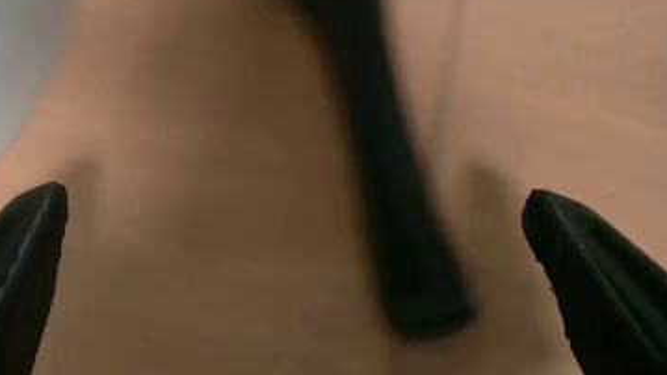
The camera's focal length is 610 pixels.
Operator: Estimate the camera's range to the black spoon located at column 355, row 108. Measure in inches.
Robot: 6.1
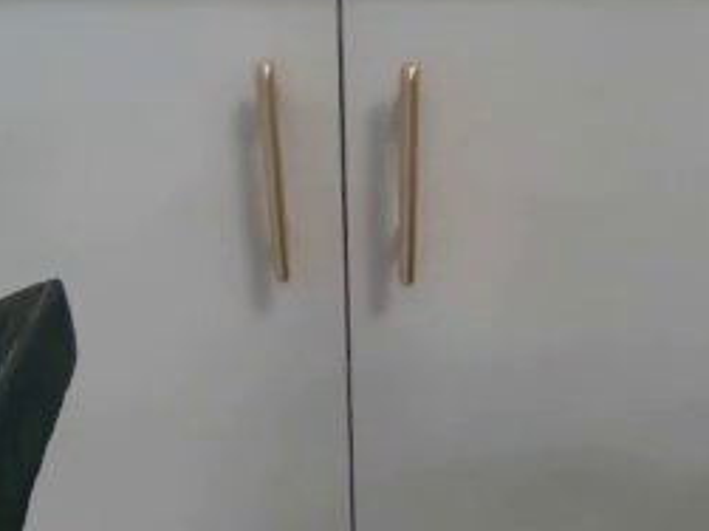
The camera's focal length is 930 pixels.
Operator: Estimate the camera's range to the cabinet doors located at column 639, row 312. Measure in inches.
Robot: 22.6
